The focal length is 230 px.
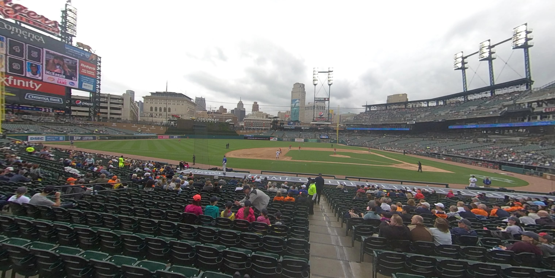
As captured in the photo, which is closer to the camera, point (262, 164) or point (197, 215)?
point (197, 215)

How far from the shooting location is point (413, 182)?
60.6 ft

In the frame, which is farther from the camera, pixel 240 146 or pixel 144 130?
pixel 144 130

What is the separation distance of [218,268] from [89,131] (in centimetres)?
6529

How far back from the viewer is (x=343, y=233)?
24.8ft

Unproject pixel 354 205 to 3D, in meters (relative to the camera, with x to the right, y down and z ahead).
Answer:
(3.11, 2.67, 9.15)

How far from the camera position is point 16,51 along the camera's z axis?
3884 cm

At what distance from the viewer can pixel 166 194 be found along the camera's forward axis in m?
9.00

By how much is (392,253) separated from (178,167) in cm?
2076

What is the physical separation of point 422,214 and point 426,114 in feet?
237

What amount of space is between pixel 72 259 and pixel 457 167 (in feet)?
135

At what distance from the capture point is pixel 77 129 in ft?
171

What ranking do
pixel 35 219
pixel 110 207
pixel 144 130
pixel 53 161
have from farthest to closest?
1. pixel 144 130
2. pixel 53 161
3. pixel 110 207
4. pixel 35 219

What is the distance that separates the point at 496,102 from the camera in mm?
49938

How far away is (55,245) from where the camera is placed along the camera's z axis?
4184 millimetres

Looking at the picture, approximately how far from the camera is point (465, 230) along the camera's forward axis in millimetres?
5629

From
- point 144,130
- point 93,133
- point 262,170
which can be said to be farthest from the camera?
point 144,130

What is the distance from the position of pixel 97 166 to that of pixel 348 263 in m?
16.8

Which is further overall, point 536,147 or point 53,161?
point 536,147

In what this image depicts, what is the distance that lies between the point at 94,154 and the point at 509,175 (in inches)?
1867

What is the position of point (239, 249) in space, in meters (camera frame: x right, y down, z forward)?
(-0.77, 2.21, 4.57)

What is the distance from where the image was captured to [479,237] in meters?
5.91

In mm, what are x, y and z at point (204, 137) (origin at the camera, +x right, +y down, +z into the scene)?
(-20817, -389, 64375)
